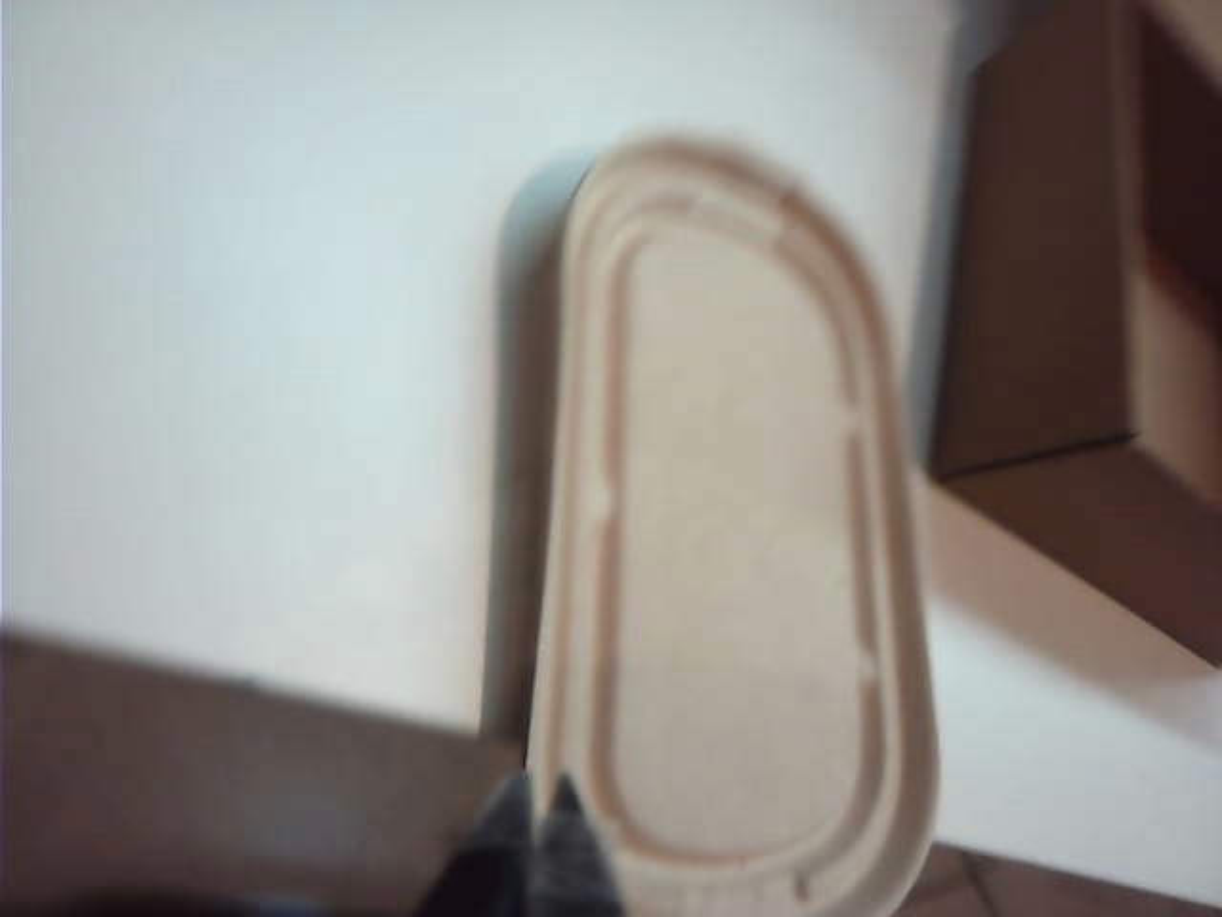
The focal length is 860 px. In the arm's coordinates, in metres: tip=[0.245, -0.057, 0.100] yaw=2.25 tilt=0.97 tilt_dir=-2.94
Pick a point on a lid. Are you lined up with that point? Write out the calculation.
Lid: pixel (732, 686)
Going straight down, the gripper lands at: (328, 777)
Offset right in the image ≈ 0.093 m
Offset up in the image ≈ 0.021 m
Image right, in the arm's axes = (cos(yaw), sin(yaw)) = (cos(2.25), sin(2.25)) = (-0.628, 0.778)
Image up, in the arm's axes = (-sin(yaw), cos(yaw)) = (-0.778, -0.628)
Move = offset right · image right + offset up · image up = 0.093 · (-0.628, 0.778) + 0.021 · (-0.778, -0.628) = (-0.075, 0.059) m
Goal = tip + move = (0.245, -0.057) + (-0.075, 0.059) = (0.170, 0.002) m
Length of the move = √((-0.075)² + 0.059²) = 0.095 m
Lined up (within 0.02 m)? 0.095 ≥ 0.02, so no
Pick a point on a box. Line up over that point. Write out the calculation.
Box: pixel (1079, 411)
Going straight down, the gripper lands at: (328, 777)
Offset right in the image ≈ 0.188 m
Offset up in the image ≈ 0.101 m
Image right, in the arm's axes = (cos(yaw), sin(yaw)) = (cos(2.25), sin(2.25)) = (-0.628, 0.778)
Image up, in the arm's axes = (-sin(yaw), cos(yaw)) = (-0.778, -0.628)
Move = offset right · image right + offset up · image up = 0.188 · (-0.628, 0.778) + 0.101 · (-0.778, -0.628) = (-0.197, 0.083) m
Goal = tip + move = (0.245, -0.057) + (-0.197, 0.083) = (0.048, 0.026) m
Length of the move = √((-0.197)² + 0.083²) = 0.214 m
Lined up already (within 0.02 m)? 0.214 ≥ 0.02, so no
